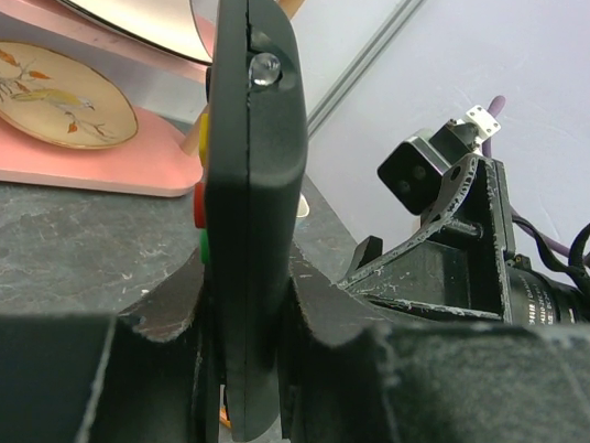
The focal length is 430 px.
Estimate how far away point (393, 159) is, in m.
0.277
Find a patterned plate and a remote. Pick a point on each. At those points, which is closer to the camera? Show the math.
Patterned plate: pixel (48, 96), depth ≈ 51.9 cm
Remote: pixel (249, 206), depth ≈ 6.5 cm
Comparison: 6.5 < 51.9
Closer: remote
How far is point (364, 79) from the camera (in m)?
0.925
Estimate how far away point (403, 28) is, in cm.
87.5
